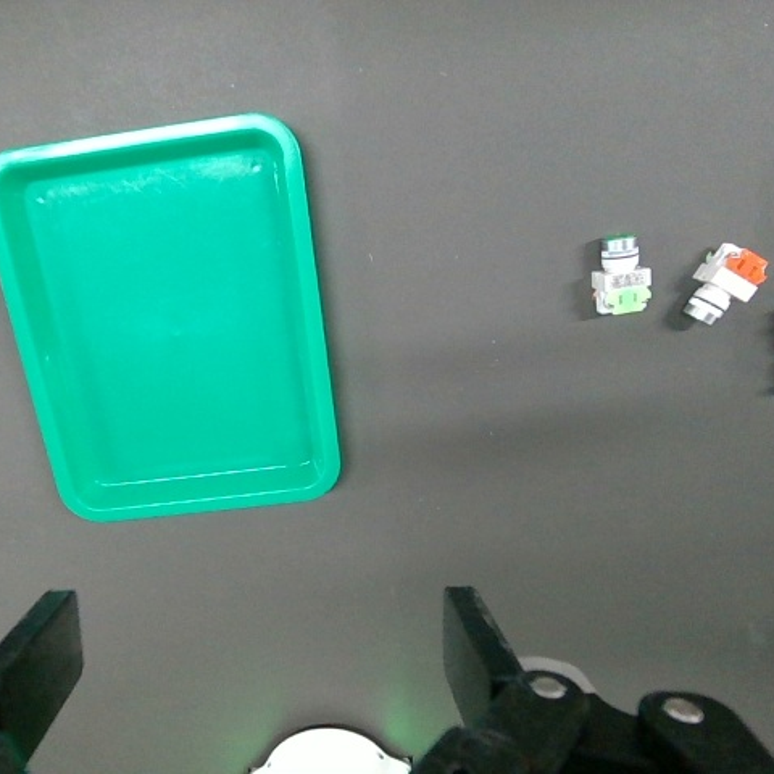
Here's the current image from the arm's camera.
narrower than 50 cm, the green tray at x=153, y=249? yep
From where this photo was taken, how far away is the green tray at x=153, y=249, in cm? 53.8 cm
